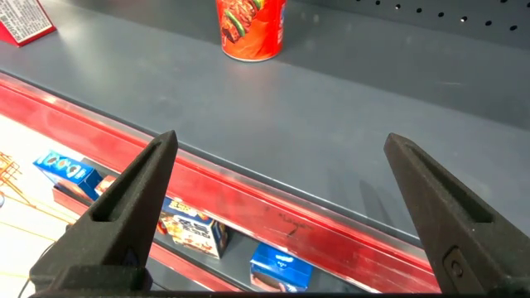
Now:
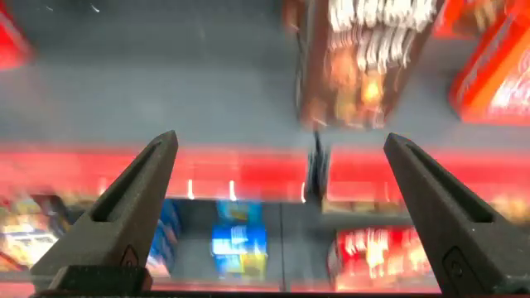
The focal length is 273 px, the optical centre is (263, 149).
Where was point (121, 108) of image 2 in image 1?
hidden
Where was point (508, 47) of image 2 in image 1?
out of view
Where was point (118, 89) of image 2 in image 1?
[403, 127]
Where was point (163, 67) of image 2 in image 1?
[459, 104]
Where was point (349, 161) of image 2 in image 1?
out of view
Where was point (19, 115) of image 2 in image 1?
[283, 134]
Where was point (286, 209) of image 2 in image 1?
hidden
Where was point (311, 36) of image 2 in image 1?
out of view
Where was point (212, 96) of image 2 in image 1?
out of view
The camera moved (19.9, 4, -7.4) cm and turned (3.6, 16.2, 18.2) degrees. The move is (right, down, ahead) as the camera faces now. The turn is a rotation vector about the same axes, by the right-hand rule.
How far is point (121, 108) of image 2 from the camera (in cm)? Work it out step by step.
Match in image 1: hidden, so can't triangulate
Estimated depth ~ 28.1 cm
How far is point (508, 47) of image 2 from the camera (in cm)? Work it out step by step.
Match in image 1: out of view, so can't triangulate
Estimated depth ~ 23.0 cm
